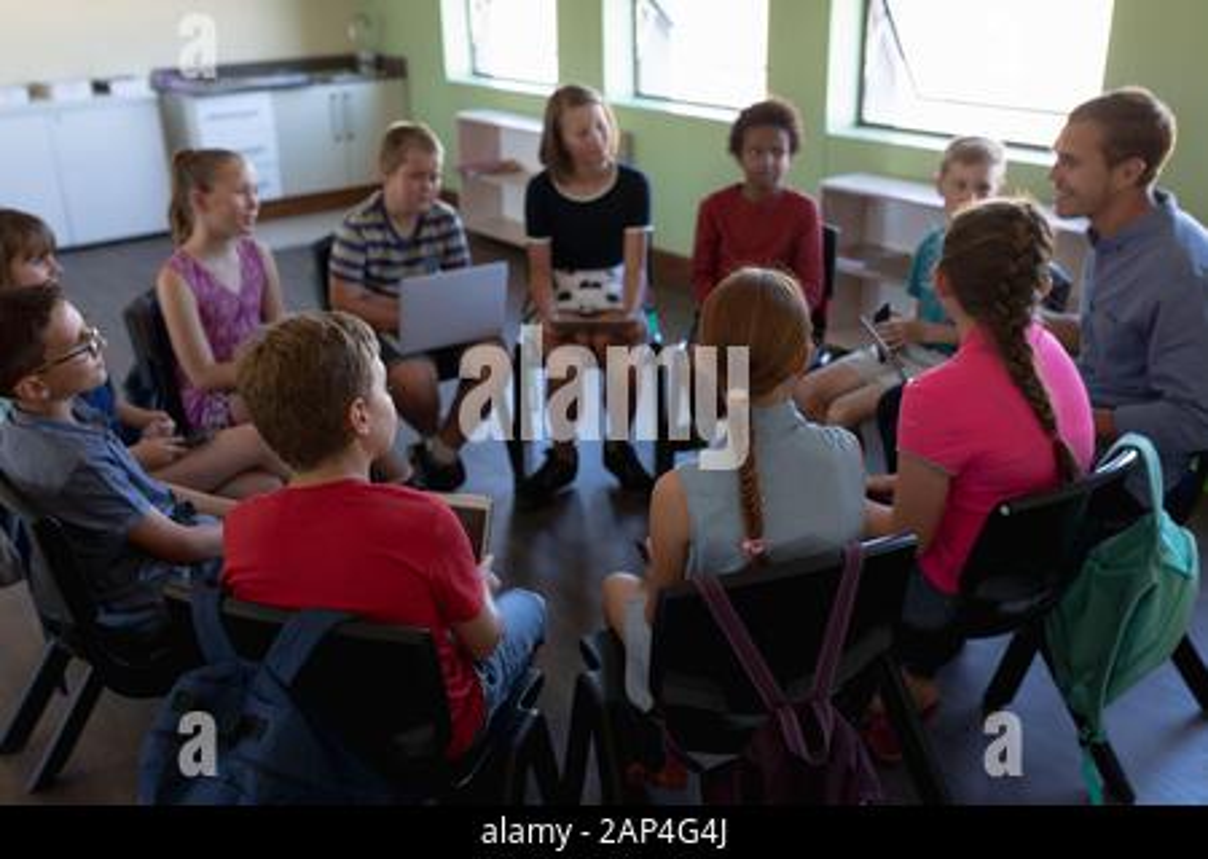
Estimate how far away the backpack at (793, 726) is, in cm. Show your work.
Edge pixels: (850, 545), (868, 803)
Real span ≈ 35.5 cm
Span in the image = √((868 - 850)² + (803 - 545)²) = 259 px
Focal length ≈ 1090 px
Distance from the camera = focal length × real span / span in the image = 1090 × 35.5 / 259 = 149.4 cm
